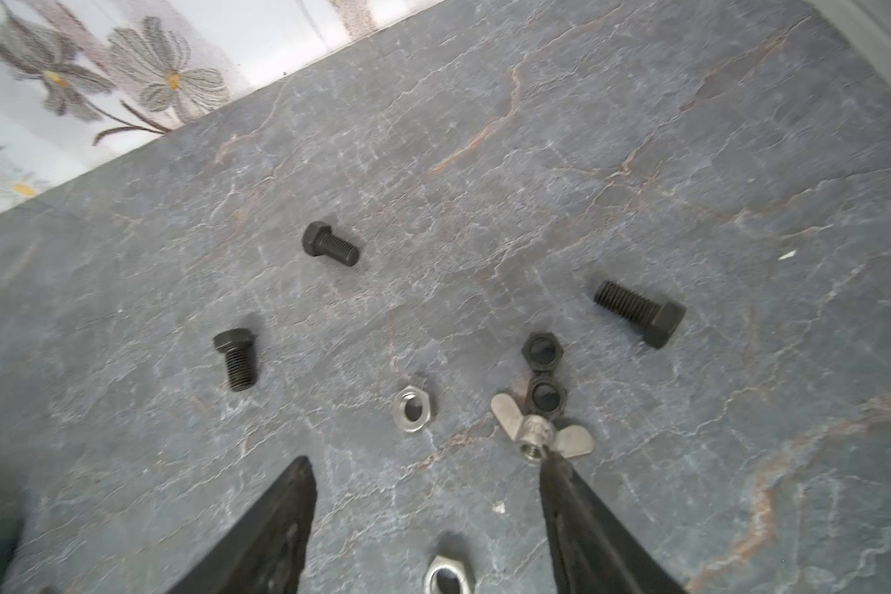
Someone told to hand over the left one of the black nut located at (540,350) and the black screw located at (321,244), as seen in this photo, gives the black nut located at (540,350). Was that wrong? yes
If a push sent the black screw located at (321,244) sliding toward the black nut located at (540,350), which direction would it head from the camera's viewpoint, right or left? right
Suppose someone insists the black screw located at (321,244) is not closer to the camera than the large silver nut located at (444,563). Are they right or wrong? right
